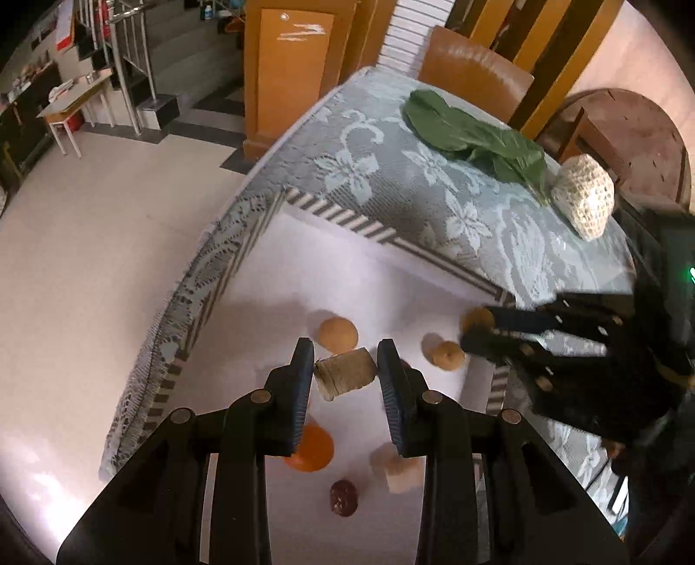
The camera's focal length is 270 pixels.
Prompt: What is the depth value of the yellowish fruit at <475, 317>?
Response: Approximately 16.7 cm.

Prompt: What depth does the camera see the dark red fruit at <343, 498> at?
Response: Approximately 13.5 cm.

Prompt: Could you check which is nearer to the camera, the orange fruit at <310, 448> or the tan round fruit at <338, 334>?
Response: The orange fruit.

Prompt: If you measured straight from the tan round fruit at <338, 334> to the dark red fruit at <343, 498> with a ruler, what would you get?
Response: Approximately 11.5 cm.

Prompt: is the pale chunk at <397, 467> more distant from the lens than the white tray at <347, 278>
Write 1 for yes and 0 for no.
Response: 0

